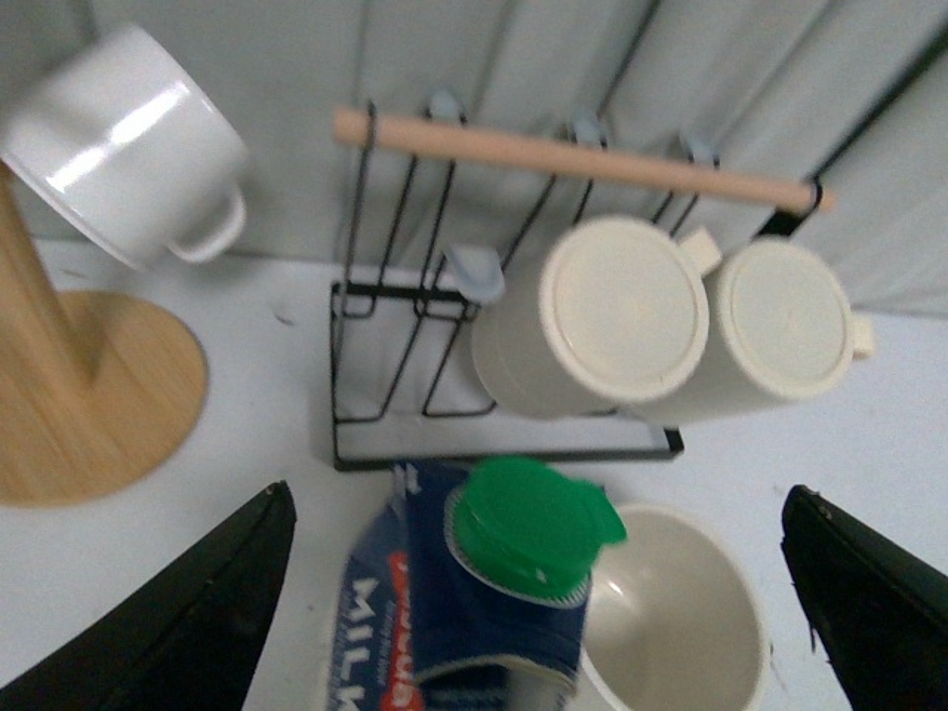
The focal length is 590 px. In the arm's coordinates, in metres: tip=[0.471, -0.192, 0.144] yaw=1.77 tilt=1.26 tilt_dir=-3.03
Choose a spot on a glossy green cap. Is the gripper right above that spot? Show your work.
Glossy green cap: at (533, 529)
Going straight down, the gripper lands at: (495, 527)
Offset right in the picture: about 0.007 m
Offset up in the picture: about 0.002 m
Picture right, in the arm's axes = (cos(yaw), sin(yaw)) = (cos(1.77), sin(1.77)) = (-0.198, 0.980)
Picture up, in the arm's axes = (-sin(yaw), cos(yaw)) = (-0.980, -0.198)
Move = offset right * picture right + offset up * picture up = 0.007 * (-0.198, 0.980) + 0.002 * (-0.980, -0.198) = (-0.003, 0.006) m
Goal = tip + move = (0.471, -0.192) + (-0.003, 0.006) = (0.468, -0.186) m
Length of the move = sqrt((-0.003)^2 + 0.006^2) = 0.007 m
Lined up (within 0.02 m)? 0.007 < 0.02, so yes
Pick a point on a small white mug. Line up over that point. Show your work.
Small white mug: at (125, 141)
Going straight down, the gripper lands at: (495, 527)
Offset right in the picture: about -0.124 m
Offset up in the picture: about 0.145 m
Picture right, in the arm's axes = (cos(yaw), sin(yaw)) = (cos(1.77), sin(1.77)) = (-0.198, 0.980)
Picture up, in the arm's axes = (-sin(yaw), cos(yaw)) = (-0.980, -0.198)
Move = offset right * picture right + offset up * picture up = -0.124 * (-0.198, 0.980) + 0.145 * (-0.980, -0.198) = (-0.118, -0.150) m
Goal = tip + move = (0.471, -0.192) + (-0.118, -0.150) = (0.353, -0.342) m
Length of the move = sqrt((-0.118)^2 + (-0.150)^2) = 0.191 m
Lined up to begin with (within 0.02 m)? 0.191 >= 0.02, so no
